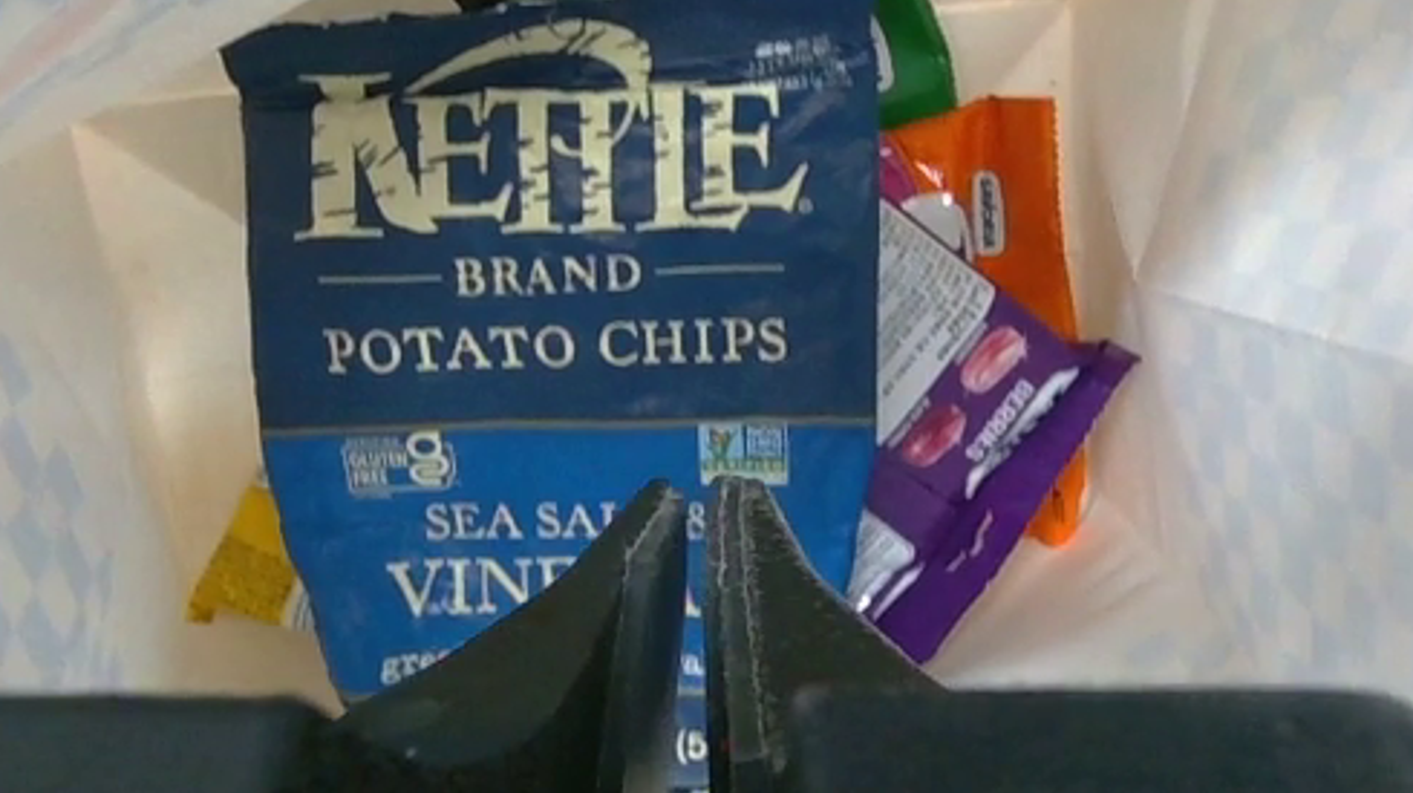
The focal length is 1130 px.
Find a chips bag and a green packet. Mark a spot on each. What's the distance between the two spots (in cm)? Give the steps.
Chips bag: at (555, 321), depth: about 25.3 cm
Green packet: at (901, 33), depth: about 28.0 cm
Gap in the image plane: about 10.9 cm
Depth gap = 28.0 - 25.3 = 2.7 cm
Distance = sqrt(gap in the image plane^2 + depth gap^2) = sqrt(10.9^2 + 2.7^2) = 11.2 cm
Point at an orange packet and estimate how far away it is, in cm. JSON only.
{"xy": [1016, 217], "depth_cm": 29.0}
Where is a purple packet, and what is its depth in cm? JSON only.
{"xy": [987, 436], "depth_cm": 28.6}
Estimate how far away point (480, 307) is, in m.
0.252
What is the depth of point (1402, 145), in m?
0.188
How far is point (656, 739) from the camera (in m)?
0.121
